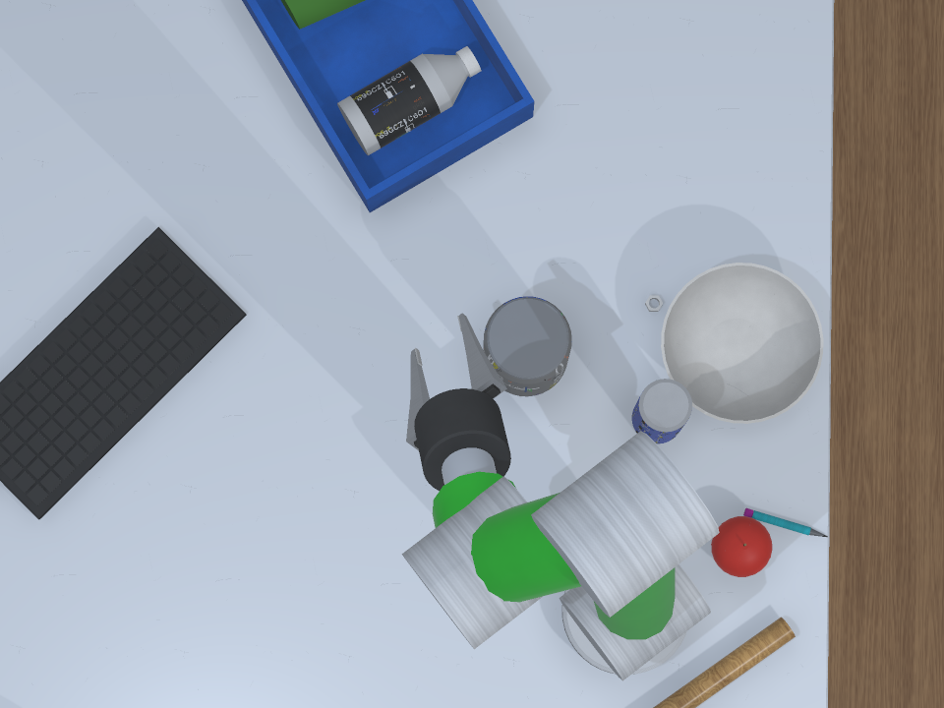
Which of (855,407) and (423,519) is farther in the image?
(855,407)

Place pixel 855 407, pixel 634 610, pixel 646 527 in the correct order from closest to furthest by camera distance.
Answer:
1. pixel 646 527
2. pixel 634 610
3. pixel 855 407

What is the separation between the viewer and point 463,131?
2776 millimetres

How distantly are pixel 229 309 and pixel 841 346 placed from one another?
3.692 feet

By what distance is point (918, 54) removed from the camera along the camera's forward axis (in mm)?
3629

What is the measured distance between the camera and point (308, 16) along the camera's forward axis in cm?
273.5

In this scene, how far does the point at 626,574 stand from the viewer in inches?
78.66

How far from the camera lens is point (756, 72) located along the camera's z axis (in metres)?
2.786

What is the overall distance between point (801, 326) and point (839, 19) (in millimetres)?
1027

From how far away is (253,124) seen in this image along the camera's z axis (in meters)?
2.781

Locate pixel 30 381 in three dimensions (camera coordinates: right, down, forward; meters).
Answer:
(-0.456, 0.028, 2.731)

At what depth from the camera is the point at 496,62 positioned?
9.020 ft

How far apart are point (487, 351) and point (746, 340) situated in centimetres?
29.5

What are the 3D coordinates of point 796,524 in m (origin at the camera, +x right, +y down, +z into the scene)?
(0.334, 0.176, 2.717)

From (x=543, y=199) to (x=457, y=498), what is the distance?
2.072 feet

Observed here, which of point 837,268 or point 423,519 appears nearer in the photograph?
point 423,519

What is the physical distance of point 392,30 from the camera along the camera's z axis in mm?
2790
